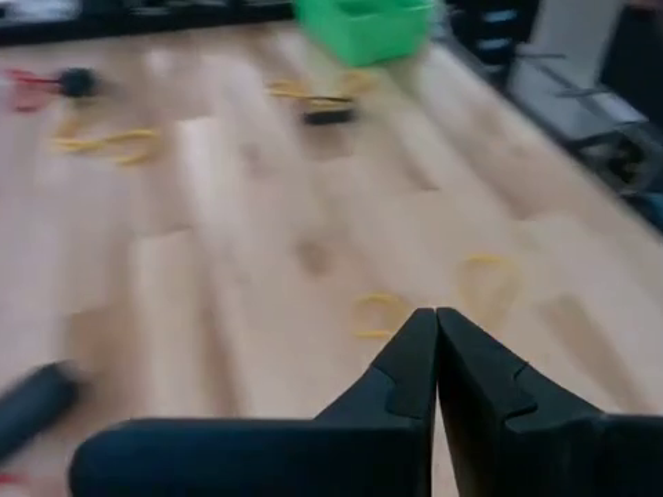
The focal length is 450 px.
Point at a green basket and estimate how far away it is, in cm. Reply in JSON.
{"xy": [372, 32], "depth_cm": 47.0}
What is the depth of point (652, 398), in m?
0.25
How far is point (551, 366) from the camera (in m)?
0.26
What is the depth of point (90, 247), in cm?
29.5
